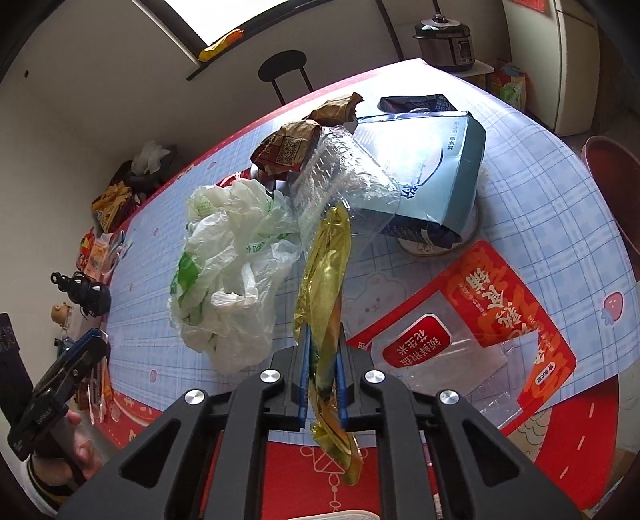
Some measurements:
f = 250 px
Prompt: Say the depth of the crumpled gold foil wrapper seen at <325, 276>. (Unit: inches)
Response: The crumpled gold foil wrapper seen at <325, 276> is at a depth of 4 in.

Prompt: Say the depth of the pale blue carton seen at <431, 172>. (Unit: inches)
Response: The pale blue carton seen at <431, 172> is at a depth of 7 in.

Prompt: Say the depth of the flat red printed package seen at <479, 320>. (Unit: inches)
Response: The flat red printed package seen at <479, 320> is at a depth of 5 in.

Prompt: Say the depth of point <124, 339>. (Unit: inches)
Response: Point <124, 339> is at a depth of 17 in.

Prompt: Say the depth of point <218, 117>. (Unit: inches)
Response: Point <218, 117> is at a depth of 44 in.

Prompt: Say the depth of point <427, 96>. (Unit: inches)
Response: Point <427, 96> is at a depth of 8 in.

